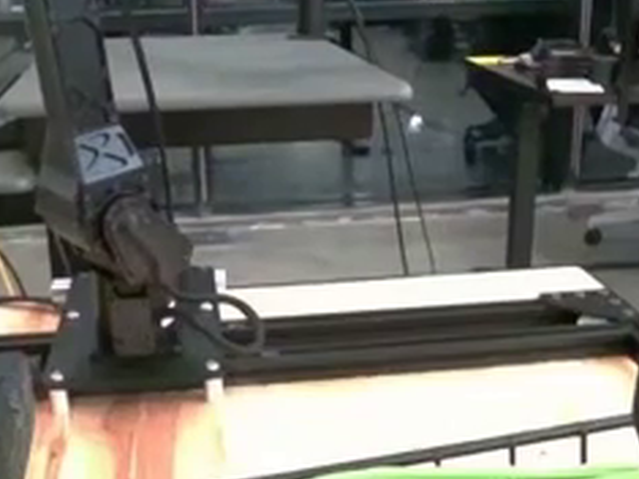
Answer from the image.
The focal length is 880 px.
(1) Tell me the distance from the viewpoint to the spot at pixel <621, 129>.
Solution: I'd estimate 283.3 centimeters.
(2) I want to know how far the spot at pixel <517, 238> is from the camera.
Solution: 262.1 centimeters.
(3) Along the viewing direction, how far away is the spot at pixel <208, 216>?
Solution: Roughly 352.5 centimeters.
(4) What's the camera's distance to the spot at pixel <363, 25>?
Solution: It's roughly 339.6 centimeters from the lens.
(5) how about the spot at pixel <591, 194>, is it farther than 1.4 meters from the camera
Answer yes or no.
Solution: yes
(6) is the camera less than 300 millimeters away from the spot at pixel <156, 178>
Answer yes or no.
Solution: no
